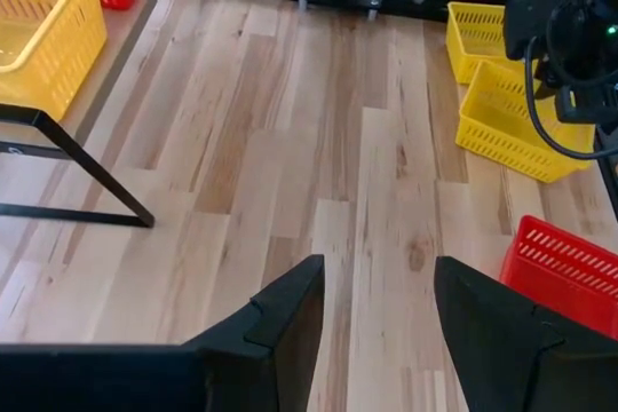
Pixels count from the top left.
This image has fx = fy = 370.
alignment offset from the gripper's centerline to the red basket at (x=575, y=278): 22.5 cm right; 14.7 cm down
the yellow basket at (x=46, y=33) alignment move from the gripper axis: 18.6 cm left; 7.8 cm up
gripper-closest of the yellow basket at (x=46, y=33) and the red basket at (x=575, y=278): yellow basket
